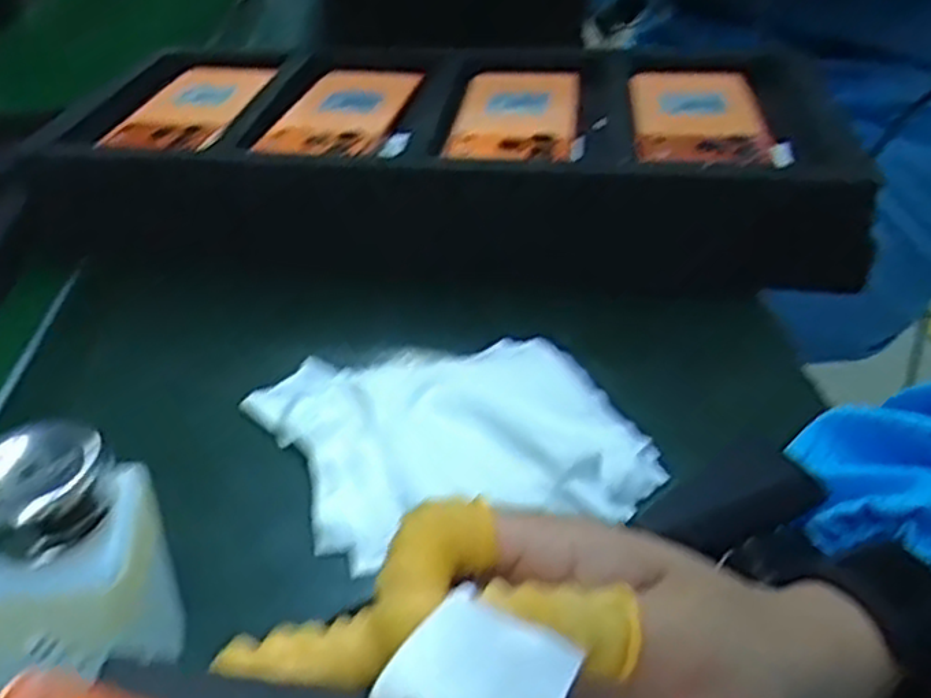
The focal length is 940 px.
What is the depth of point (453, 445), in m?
0.395
